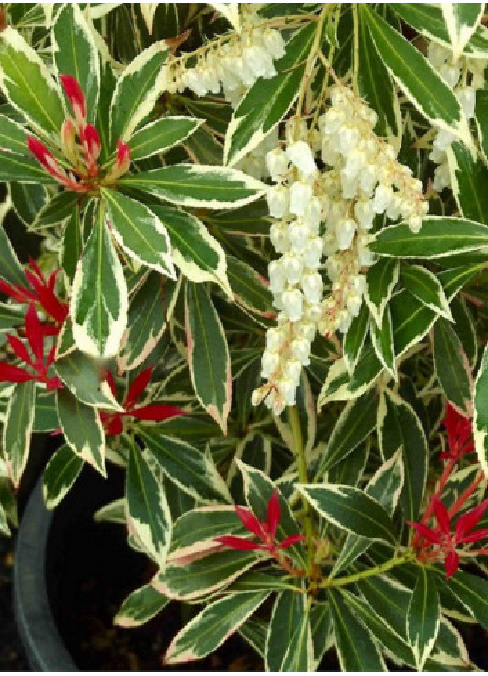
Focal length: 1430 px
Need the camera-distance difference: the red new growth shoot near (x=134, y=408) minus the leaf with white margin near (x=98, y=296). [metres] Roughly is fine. 0.10
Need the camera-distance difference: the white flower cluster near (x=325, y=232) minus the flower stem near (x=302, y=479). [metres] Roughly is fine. -0.10
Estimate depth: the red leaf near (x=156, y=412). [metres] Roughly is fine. 0.48
